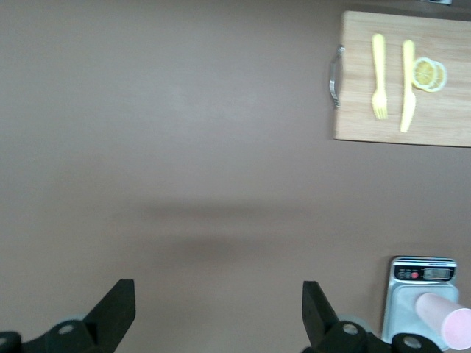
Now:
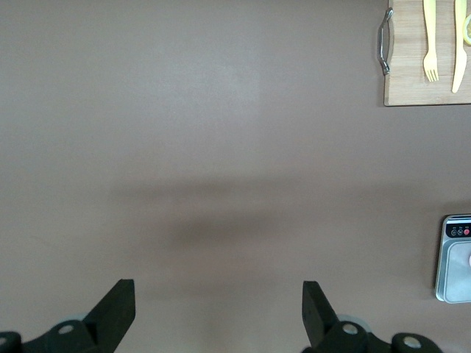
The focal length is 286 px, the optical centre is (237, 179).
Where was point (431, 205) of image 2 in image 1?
[380, 244]
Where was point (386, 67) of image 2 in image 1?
[336, 101]
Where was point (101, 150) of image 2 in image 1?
[37, 159]
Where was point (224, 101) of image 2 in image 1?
[170, 121]
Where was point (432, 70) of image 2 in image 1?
[380, 108]
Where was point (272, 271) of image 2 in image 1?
[209, 302]
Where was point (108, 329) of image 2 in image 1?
on the gripper
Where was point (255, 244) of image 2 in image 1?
[193, 271]
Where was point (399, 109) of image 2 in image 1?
[349, 143]
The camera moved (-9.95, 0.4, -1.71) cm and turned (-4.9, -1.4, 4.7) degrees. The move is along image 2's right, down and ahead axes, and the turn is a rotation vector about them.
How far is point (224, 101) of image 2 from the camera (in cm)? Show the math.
In image 1: (170, 121)
Lens distortion: small
Corrected for the turn = (170, 121) rotated by (4.9, 1.4, -4.7) degrees = (170, 101)
Shift in x = 170 - 224 = -54 px
Pixels from centre = 170 - 237 = -67 px
Depth = (focal length × move right - pixels from centre × move ahead) / shift = (286 × (-9.95) - (-67) × (-1.71)) / (-54) = (-2845.7 - 114.57) / (-54) = -2960.27 / (-54) = 54.8 cm
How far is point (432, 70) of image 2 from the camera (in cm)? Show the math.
In image 1: (380, 108)
Lens distortion: small
Corrected for the turn = (380, 108) rotated by (4.9, 1.4, -4.7) degrees = (385, 68)
Shift in x = 385 - 432 = -47 px
Pixels from centre = 385 - 237 = 148 px
Depth = (focal length × move right - pixels from centre × move ahead) / shift = (286 × (-9.95) - 148 × (-1.71)) / (-47) = (-2845.7 - (-253.08)) / (-47) = -2592.62 / (-47) = 55.2 cm
